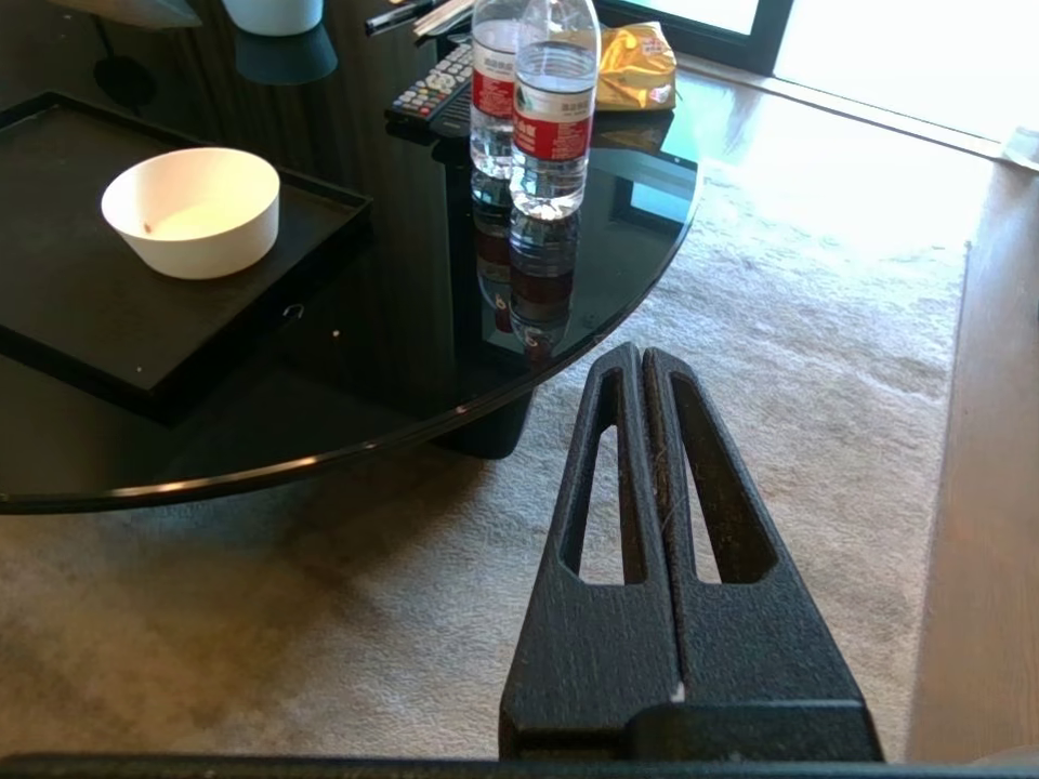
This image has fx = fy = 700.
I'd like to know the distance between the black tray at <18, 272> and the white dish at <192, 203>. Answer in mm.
Roughly 125 mm.
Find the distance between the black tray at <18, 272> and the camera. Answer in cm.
Roughly 49.6 cm.
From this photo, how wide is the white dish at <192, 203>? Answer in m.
Roughly 0.122 m.
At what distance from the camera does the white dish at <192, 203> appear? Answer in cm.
Roughly 54.8 cm.
